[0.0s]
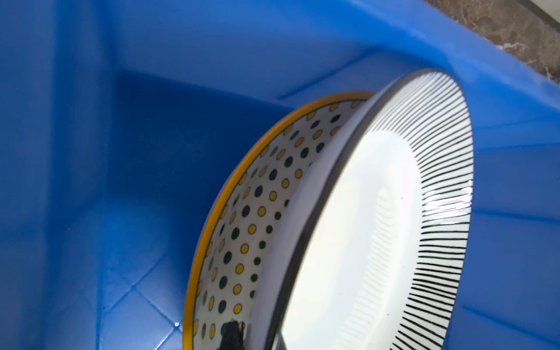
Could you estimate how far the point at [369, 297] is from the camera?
18.1 cm
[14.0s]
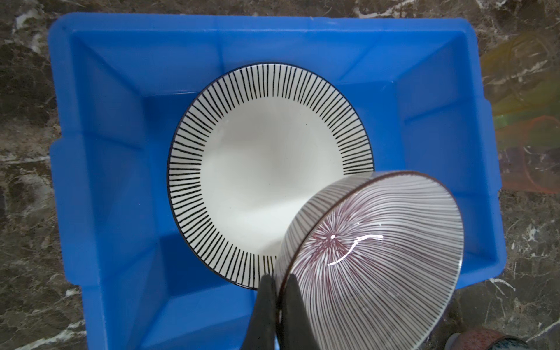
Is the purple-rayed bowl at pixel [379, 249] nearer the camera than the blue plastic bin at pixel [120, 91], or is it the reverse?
the purple-rayed bowl
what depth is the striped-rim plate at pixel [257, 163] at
22.7 cm
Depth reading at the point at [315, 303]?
13.1 cm
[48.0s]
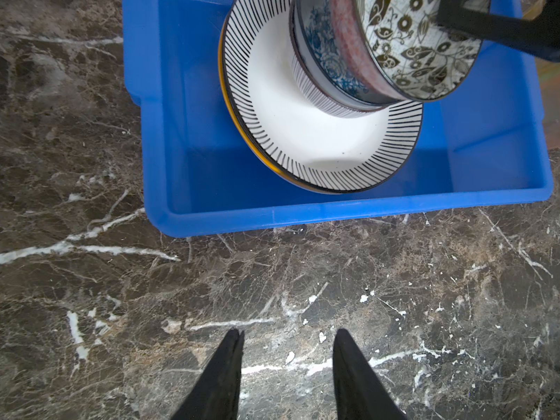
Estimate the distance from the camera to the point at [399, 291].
28.3 cm
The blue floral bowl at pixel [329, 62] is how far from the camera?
15.3 cm
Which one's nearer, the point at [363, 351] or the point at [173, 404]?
the point at [173, 404]
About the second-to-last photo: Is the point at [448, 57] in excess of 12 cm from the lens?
yes
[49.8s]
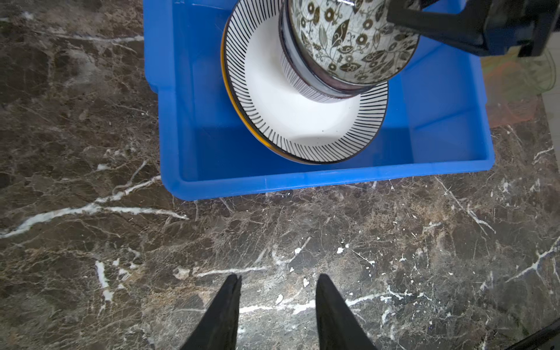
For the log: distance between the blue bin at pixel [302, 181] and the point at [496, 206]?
46.3 cm
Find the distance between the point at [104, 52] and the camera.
21.9 cm
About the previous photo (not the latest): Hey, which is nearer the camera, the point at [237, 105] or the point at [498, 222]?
the point at [237, 105]
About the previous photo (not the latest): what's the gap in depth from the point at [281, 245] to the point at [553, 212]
11.9 cm
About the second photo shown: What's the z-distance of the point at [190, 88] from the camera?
22.3 cm
